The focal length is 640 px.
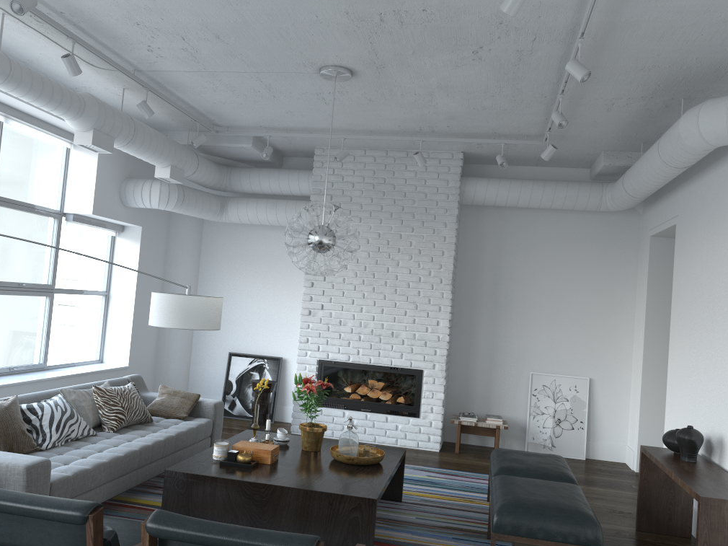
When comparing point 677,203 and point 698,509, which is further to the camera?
point 677,203

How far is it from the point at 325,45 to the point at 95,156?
317 cm

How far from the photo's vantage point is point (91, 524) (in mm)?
2309

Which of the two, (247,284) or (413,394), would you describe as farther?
(247,284)

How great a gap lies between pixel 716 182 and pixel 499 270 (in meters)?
2.86

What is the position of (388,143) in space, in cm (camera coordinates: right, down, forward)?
(27, -138, 685)

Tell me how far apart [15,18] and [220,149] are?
9.77 feet

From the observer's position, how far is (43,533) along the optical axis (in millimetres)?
2415

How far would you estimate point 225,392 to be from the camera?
7.74 m

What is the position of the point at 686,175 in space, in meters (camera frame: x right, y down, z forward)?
(2.80, -0.84, 5.53)

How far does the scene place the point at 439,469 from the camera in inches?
236

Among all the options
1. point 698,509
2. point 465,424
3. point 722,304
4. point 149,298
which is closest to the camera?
point 698,509

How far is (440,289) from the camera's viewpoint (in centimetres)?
686

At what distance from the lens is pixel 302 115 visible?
604cm

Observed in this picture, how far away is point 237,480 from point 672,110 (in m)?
4.27

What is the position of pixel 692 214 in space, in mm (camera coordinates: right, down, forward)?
(2722, -484, 5290)

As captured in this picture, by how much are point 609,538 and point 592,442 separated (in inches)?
105

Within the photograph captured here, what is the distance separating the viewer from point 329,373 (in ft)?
23.1

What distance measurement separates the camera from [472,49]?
4205 millimetres

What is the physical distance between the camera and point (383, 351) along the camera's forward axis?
6937mm

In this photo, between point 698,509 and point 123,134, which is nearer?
point 698,509

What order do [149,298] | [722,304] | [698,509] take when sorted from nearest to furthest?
[698,509] < [722,304] < [149,298]

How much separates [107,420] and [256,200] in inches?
134
